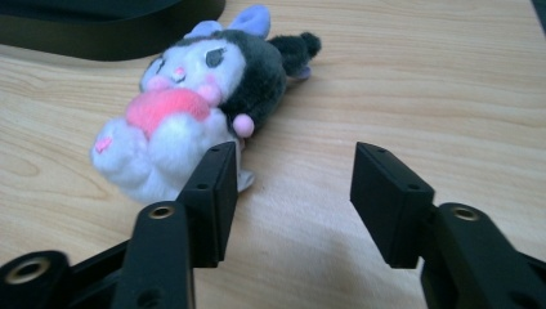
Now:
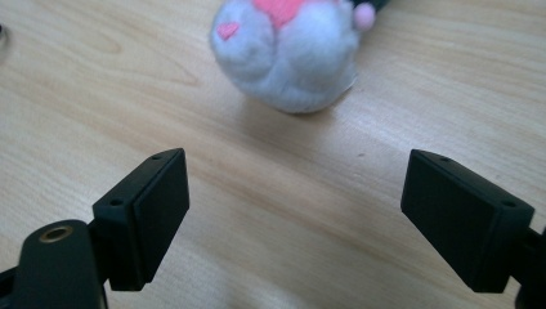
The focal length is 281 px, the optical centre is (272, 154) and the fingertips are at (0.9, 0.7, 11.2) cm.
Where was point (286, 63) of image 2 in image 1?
[154, 168]
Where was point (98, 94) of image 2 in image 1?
[0, 217]
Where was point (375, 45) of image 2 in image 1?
[273, 148]
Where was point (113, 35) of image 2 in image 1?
[35, 160]
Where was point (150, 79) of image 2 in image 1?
[60, 197]
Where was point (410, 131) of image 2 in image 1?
[311, 223]
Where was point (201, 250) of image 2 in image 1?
out of view
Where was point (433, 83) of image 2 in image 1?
[328, 175]
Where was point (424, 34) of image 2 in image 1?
[316, 135]
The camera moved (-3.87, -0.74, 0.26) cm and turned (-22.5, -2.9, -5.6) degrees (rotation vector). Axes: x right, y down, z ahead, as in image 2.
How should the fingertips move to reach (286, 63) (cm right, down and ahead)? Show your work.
Same point in image 1: (154, 168)
Lens distortion: small
Corrected for the turn = (154, 168) rotated by (22.5, 2.9, 5.6) degrees = (168, 43)
Shift in x = 168 - 286 = -118 px
Pixels from centre = 168 - 272 = -104 px
Depth = (focal length · move right - pixels from centre · move ahead) / shift = (281 · (-3.87) - (-104) · 0.26) / (-118) = (-1087.47 - (-27.04)) / (-118) = -1060.43 / (-118) = 9.0 cm
Right of the camera = (x - centre x) · depth / focal length = (286 - 272) · 9.0 / 281 = 0.4 cm
Down from the camera = (y - centre y) · depth / focal length = (63 - 154) · 9.0 / 281 = -2.9 cm
Offset = (right, down, depth) - fingertips = (0.4, -2.9, 9.0) - (0.9, 0.7, 11.2) = (-0.5, -3.6, -2.2) cm
Is that point where the fingertips would close? no
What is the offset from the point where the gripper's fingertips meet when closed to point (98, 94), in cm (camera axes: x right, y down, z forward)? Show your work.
Same point in image 1: (0, 217)
Lens distortion: small
Corrected for the turn = (0, 217) rotated by (22.5, 2.9, 5.6) degrees = (25, 80)
Shift in x = 25 - 98 = -73 px
Pixels from centre = 25 - 272 = -247 px
Depth = (focal length · move right - pixels from centre · move ahead) / shift = (281 · (-3.87) - (-247) · 0.26) / (-73) = (-1087.47 - (-64.22)) / (-73) = -1023.25 / (-73) = 14.0 cm
Right of the camera = (x - centre x) · depth / focal length = (98 - 272) · 14.0 / 281 = -8.7 cm
Down from the camera = (y - centre y) · depth / focal length = (94 - 154) · 14.0 / 281 = -3.0 cm
Offset = (right, down, depth) - fingertips = (-8.7, -3.0, 14.0) - (0.9, 0.7, 11.2) = (-9.6, -3.7, 2.8) cm
Is that point where the fingertips would close? no
